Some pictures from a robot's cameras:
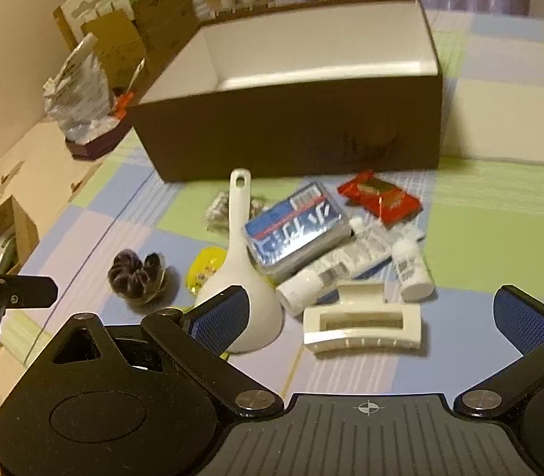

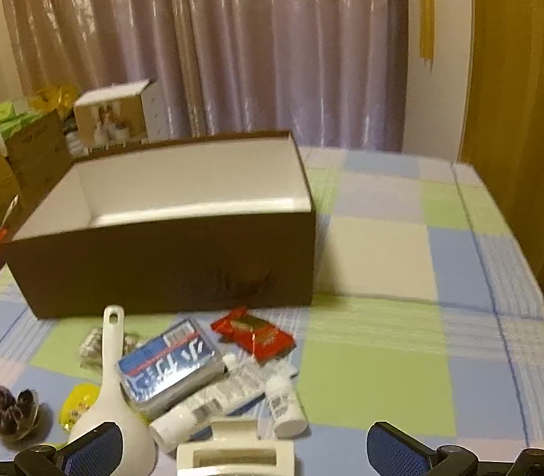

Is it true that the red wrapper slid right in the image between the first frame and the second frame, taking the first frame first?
no

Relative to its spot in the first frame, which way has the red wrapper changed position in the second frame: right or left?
left

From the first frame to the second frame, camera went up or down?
up

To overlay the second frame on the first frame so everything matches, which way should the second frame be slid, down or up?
up

